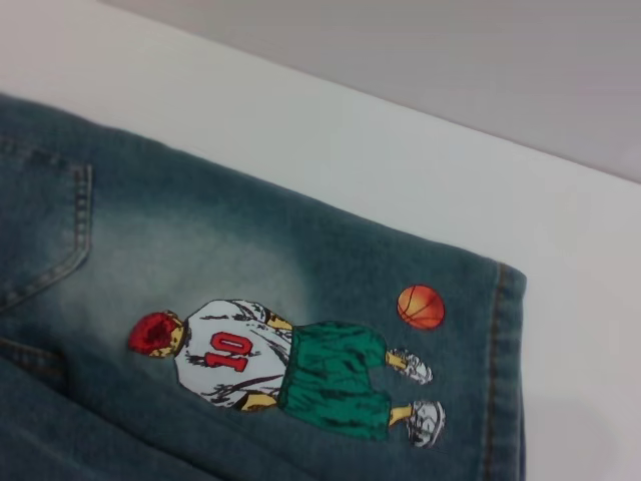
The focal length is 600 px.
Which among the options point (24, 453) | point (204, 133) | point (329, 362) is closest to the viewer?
point (24, 453)

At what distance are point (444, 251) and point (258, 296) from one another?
4.61 inches

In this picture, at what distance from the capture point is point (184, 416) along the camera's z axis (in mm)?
289

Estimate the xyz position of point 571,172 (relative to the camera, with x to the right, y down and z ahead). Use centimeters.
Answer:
(17.1, -4.9, 43.0)

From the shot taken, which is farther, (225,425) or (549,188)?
(549,188)

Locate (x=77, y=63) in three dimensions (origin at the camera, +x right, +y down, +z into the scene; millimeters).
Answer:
(-172, -123, 421)

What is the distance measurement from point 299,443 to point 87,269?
0.486 ft

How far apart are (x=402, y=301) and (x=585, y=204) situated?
0.517 feet

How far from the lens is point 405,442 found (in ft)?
1.001

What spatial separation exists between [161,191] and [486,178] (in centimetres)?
21.4

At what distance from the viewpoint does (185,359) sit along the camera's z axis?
1.031ft

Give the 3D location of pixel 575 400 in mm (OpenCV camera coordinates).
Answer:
(135, 86, 333)

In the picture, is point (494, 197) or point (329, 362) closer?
point (329, 362)

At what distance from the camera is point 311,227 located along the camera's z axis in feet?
1.211

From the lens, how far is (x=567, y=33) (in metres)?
0.354

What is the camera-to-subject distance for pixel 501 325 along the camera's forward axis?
34.7cm

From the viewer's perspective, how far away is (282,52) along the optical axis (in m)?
0.439

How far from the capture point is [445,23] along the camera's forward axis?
1.227 ft

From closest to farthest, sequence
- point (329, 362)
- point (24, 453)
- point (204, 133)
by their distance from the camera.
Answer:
point (24, 453) < point (329, 362) < point (204, 133)

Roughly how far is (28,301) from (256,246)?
0.404 feet

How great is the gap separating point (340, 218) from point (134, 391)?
156mm

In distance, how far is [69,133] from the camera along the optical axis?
0.378 metres

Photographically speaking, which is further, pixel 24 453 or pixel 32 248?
pixel 32 248
